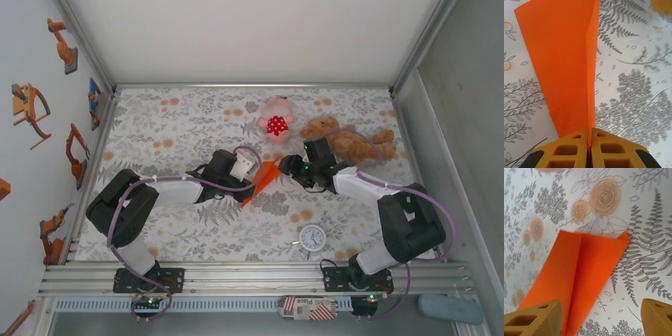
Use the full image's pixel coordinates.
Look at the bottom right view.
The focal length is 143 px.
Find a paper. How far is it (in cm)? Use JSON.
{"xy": [582, 272], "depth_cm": 17.6}
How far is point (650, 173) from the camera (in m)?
0.124
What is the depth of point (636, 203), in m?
0.134
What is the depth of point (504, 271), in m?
0.360
